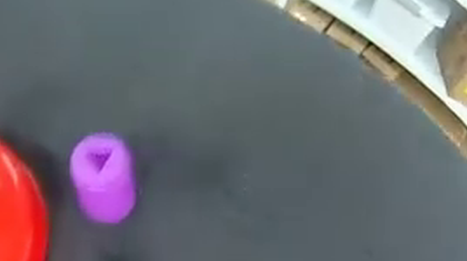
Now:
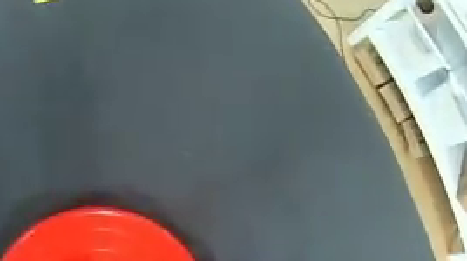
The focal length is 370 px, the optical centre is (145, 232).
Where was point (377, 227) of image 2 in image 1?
[264, 57]
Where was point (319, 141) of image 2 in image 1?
[150, 12]
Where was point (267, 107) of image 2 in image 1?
[81, 10]
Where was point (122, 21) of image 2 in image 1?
out of view
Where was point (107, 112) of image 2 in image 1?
out of view
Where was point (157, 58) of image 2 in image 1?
out of view
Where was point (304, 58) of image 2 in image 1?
out of view
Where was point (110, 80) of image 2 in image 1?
out of view
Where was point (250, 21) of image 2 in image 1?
out of view
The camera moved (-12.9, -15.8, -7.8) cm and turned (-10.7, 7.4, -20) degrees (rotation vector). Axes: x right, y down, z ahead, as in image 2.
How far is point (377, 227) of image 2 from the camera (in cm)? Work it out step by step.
Same point in image 1: (264, 57)
Lens distortion: too large to triangulate
Estimated depth ≈ 34.5 cm
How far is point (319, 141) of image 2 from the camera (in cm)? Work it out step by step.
Same point in image 1: (150, 12)
Lens distortion: too large to triangulate
Estimated depth ≈ 33.9 cm
